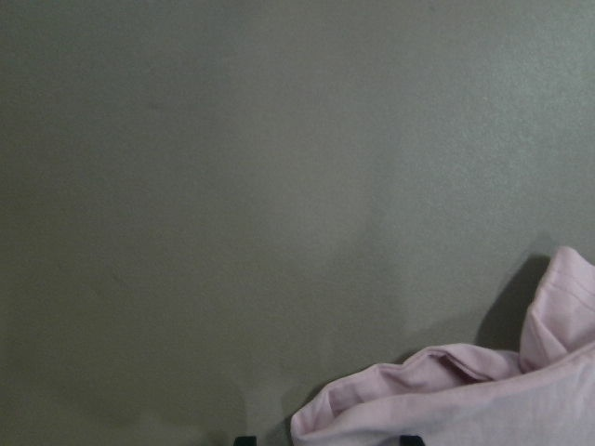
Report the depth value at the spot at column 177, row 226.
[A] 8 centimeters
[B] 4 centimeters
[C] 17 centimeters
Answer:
[C]
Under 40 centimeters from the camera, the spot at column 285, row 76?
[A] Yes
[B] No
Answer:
[A]
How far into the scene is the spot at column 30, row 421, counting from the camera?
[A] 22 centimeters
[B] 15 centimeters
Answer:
[B]
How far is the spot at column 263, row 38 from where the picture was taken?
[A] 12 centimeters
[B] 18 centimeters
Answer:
[B]
